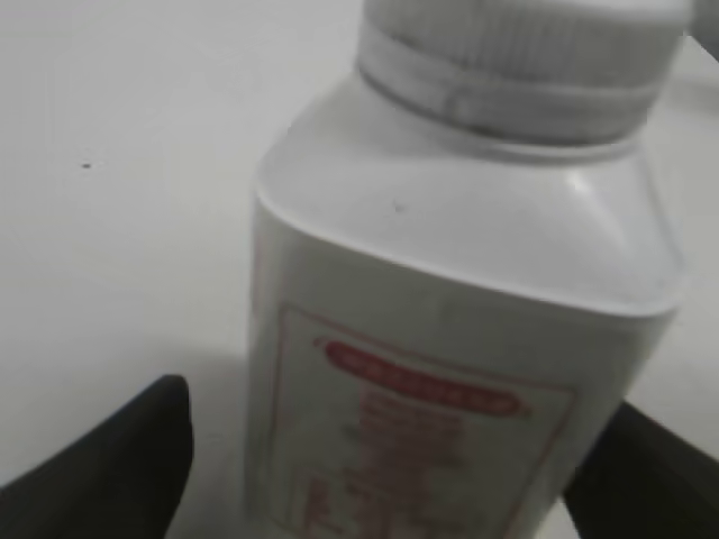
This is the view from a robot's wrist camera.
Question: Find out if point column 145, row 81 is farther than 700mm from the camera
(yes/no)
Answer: no

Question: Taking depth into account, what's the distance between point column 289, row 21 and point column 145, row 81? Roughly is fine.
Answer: ~129mm

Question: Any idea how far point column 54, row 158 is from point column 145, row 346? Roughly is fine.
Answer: ~100mm

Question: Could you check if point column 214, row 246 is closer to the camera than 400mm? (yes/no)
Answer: yes

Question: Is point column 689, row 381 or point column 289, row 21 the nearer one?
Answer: point column 689, row 381

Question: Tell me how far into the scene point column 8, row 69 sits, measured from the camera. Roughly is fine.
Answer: ~253mm

